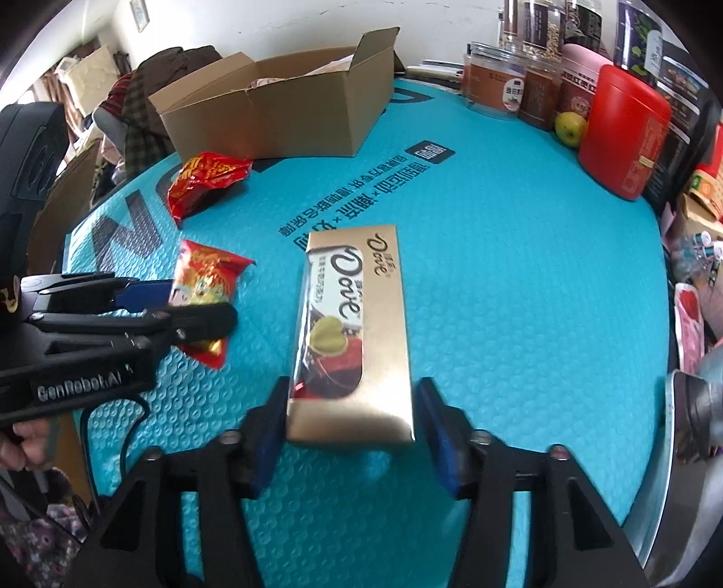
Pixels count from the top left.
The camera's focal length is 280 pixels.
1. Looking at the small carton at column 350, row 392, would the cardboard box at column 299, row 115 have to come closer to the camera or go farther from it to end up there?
Closer.
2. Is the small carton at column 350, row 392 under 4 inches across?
Yep.
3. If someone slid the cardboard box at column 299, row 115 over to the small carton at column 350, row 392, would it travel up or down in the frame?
Down.
